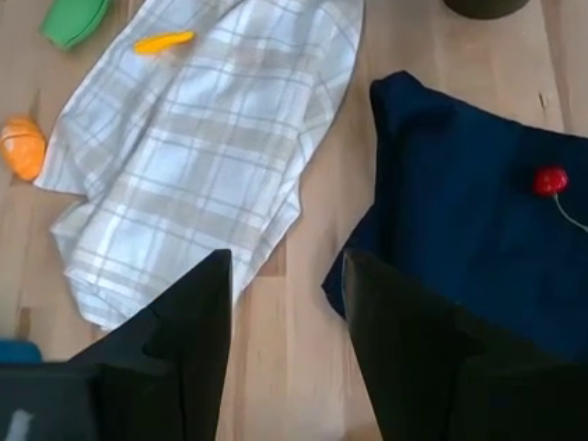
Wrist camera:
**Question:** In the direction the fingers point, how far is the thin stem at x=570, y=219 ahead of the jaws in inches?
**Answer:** 8.1

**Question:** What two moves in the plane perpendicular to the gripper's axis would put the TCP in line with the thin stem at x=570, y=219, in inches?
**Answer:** 8.8 right and 3.2 down

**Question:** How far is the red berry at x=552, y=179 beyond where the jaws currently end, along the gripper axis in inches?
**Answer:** 8.4

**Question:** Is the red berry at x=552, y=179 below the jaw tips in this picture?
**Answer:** no

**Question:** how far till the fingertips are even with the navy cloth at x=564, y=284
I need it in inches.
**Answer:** 7.1

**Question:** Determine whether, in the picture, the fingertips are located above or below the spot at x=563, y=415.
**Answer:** above

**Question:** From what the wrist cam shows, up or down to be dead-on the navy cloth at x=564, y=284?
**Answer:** down

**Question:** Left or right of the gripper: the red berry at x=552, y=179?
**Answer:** right

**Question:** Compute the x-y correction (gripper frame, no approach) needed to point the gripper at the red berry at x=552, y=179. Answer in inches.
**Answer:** 8.2 right and 2.1 down

